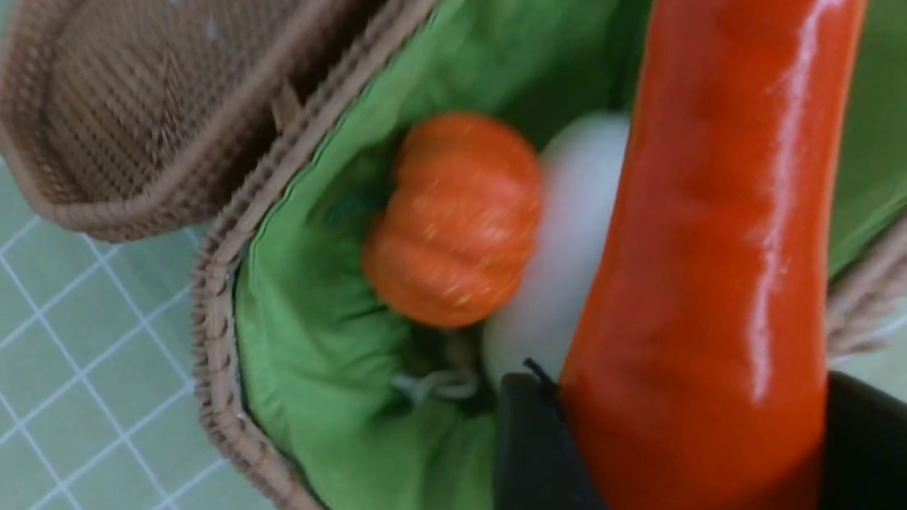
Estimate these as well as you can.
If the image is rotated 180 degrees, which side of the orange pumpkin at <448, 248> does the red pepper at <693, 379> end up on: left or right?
left
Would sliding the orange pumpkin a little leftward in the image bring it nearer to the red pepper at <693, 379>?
no
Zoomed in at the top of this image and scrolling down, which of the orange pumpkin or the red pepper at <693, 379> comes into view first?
the orange pumpkin
